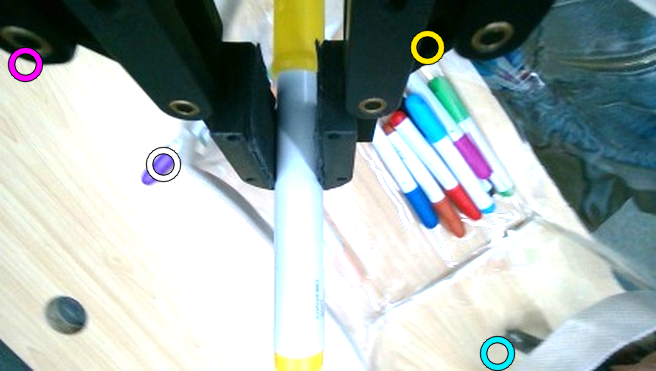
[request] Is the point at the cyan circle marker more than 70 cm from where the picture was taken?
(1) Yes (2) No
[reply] 2
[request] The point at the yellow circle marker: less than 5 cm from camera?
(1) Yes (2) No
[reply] 2
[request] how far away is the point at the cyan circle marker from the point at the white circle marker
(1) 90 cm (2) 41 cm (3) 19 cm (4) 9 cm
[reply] 2
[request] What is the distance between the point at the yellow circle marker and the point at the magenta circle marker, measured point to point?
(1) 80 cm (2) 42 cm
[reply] 2
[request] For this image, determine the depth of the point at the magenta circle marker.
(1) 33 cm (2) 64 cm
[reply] 1
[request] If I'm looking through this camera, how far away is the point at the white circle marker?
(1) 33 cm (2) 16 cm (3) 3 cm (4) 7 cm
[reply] 1
